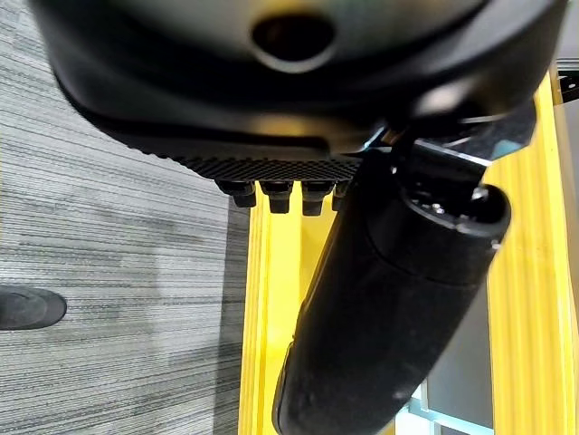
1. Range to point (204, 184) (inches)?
25.3
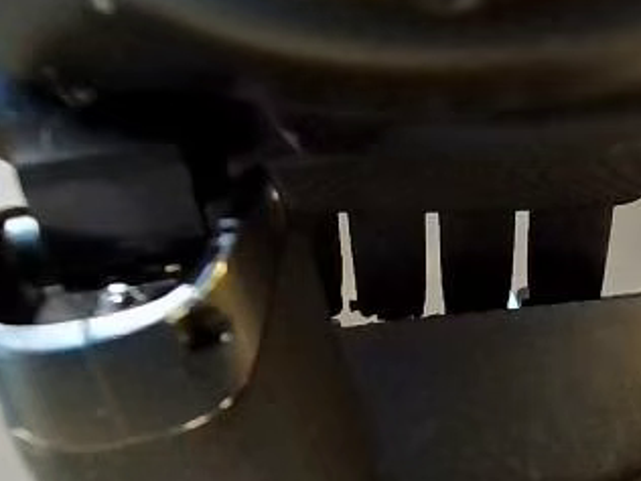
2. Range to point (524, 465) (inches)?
3.5
